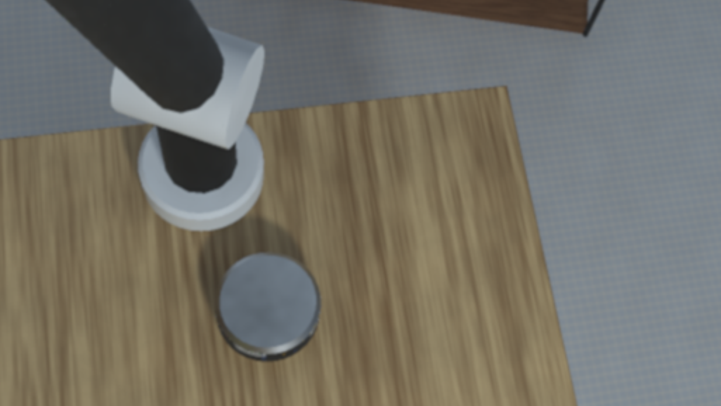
> Which sits further from the lens, the can at <267, 306> or the surface at <586, 198>?
The surface at <586, 198>.
> closer one? the surface at <253, 51> / the surface at <273, 104>
The surface at <253, 51>.
> Give an estimate of the distance between the surface at <273, 104> and the can at <267, 306>. In centimetres, please.
Roughly 107.3 cm.
> How far is the surface at <283, 145> from where the picture was taken? In centimetres, please.
Roughly 106.9 cm.
> dist the surface at <253, 51> to the surface at <187, 118>? In centimetres, please.
Roughly 6.6 cm.
> Give the depth of the surface at <291, 384> relative to the camera. In centimetres, please.
Roughly 99.3 cm.
